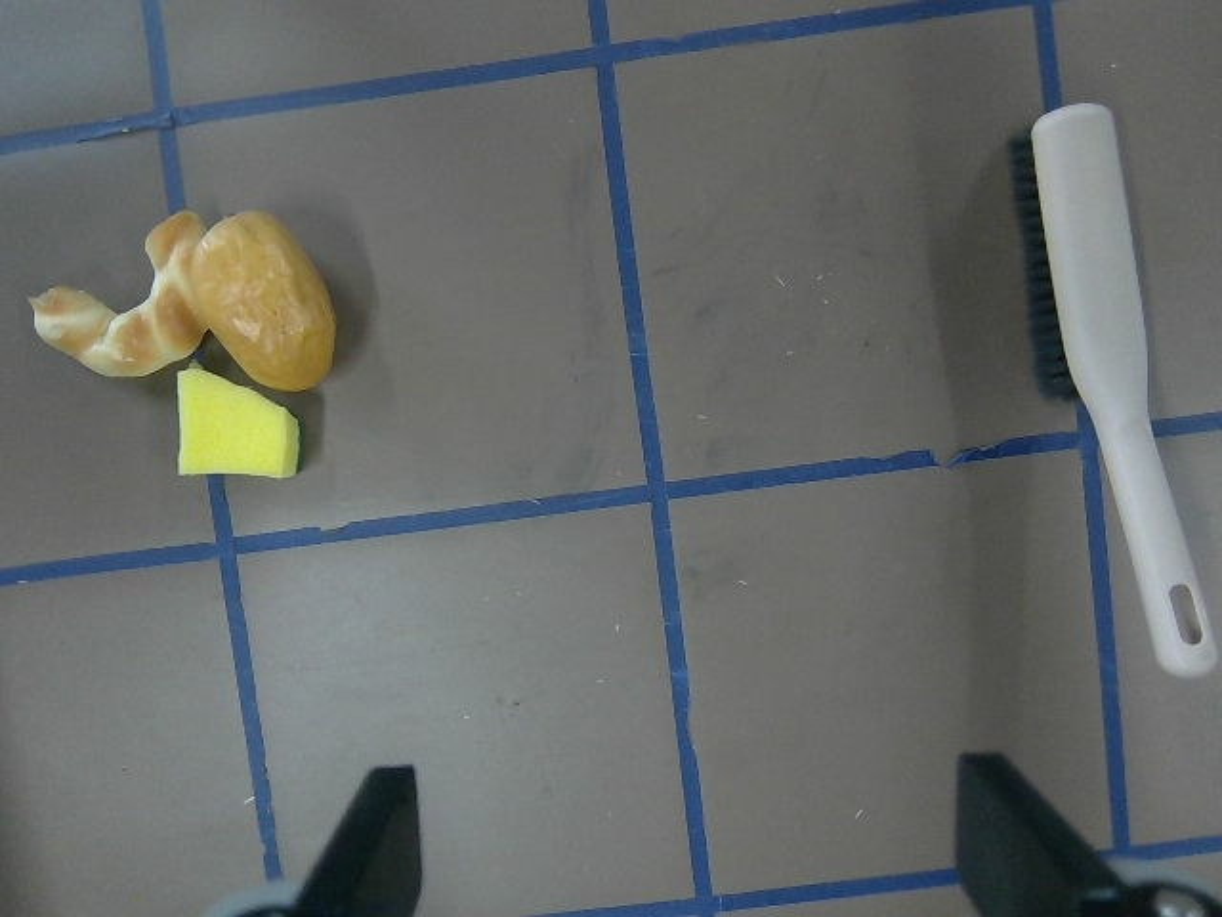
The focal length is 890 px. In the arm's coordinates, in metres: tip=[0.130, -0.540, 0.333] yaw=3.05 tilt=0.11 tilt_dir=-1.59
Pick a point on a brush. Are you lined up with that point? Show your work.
Brush: at (1108, 365)
Going straight down, the gripper lands at: (648, 567)
Gap right in the image ≈ 0.224 m
Gap up in the image ≈ 0.099 m
Image right, in the arm's axes = (cos(yaw), sin(yaw)) = (cos(3.05), sin(3.05)) = (-0.996, 0.091)
Image up, in the arm's axes = (-sin(yaw), cos(yaw)) = (-0.091, -0.996)
Move = gap right · image right + gap up · image up = 0.224 · (-0.996, 0.091) + 0.099 · (-0.091, -0.996) = (-0.232, -0.078) m
New position = tip + move = (0.130, -0.540) + (-0.232, -0.078) = (-0.102, -0.618) m
Distance to move = √((-0.232)² + (-0.078)²) = 0.245 m
Lined up (within 0.02 m)? 0.245 ≥ 0.02, so no
